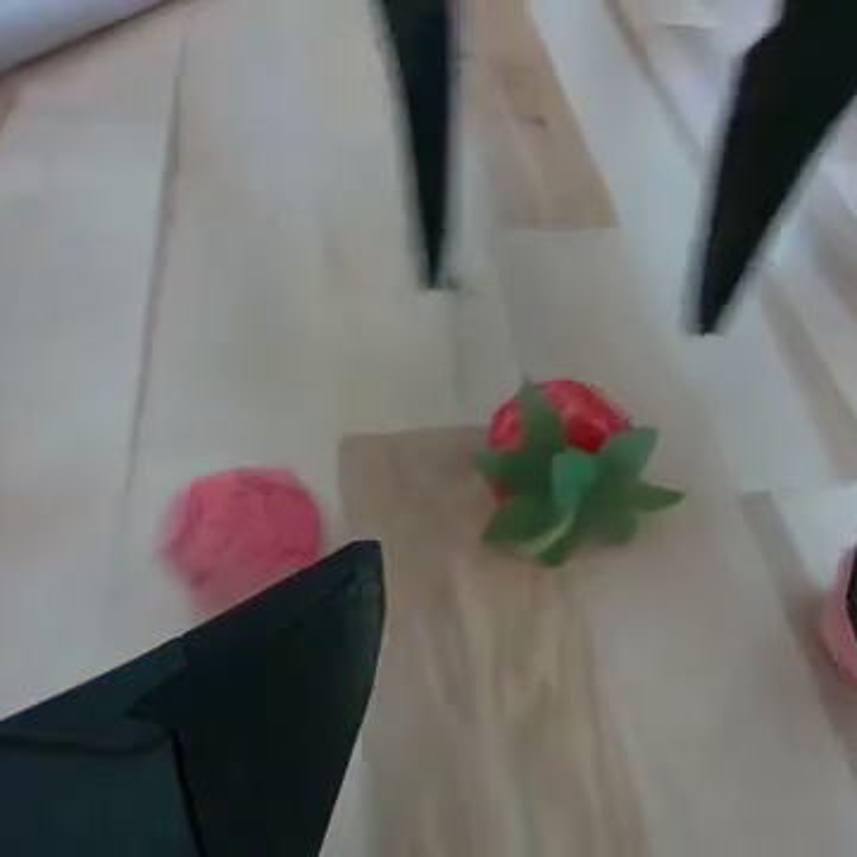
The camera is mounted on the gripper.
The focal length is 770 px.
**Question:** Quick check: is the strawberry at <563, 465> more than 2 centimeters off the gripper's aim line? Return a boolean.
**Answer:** False

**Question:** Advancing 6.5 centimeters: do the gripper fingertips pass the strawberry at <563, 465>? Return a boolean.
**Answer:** True

